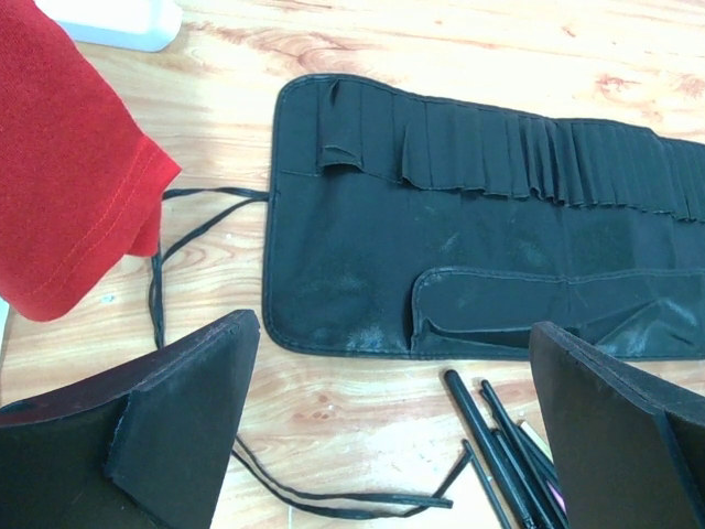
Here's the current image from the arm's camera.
Q: Please tell me whether the spot at pixel x=269, y=54 or the spot at pixel x=55, y=194 is farther from the camera. Reply in plain English.
A: The spot at pixel x=269, y=54 is the more distant one.
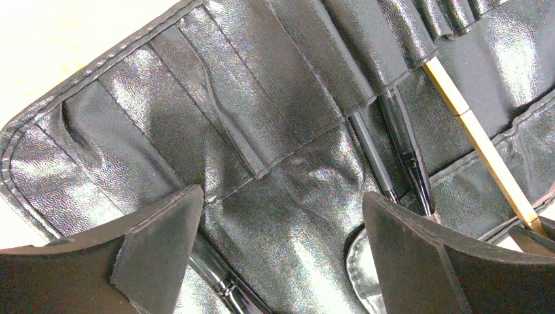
Q: Please tell me whether the spot at pixel x=450, y=184 or the spot at pixel x=75, y=92 is farther from the camera. Reply in plain English.
A: The spot at pixel x=450, y=184 is the more distant one.
